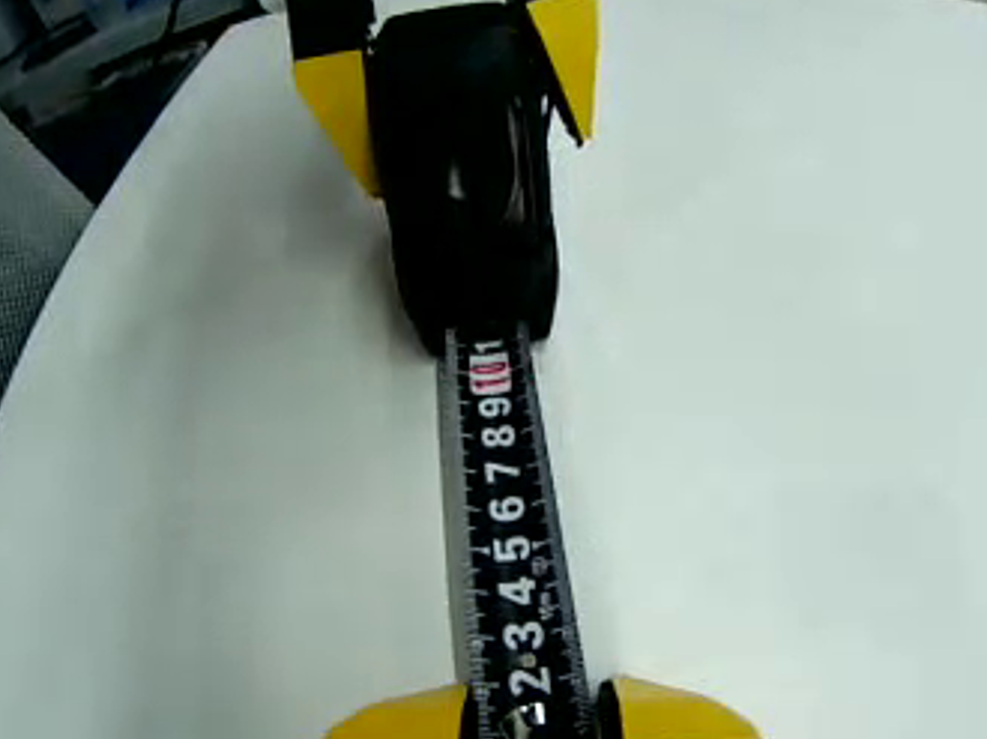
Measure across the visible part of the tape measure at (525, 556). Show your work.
Actual size: about 2.3 cm
Opposite edges: (457, 566), (563, 551)
Apparent size = sqrt((563 - 457)^2 + (566 - 551)^2) = 107 px
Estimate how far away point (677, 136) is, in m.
0.263
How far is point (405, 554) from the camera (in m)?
0.148
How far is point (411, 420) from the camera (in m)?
0.173
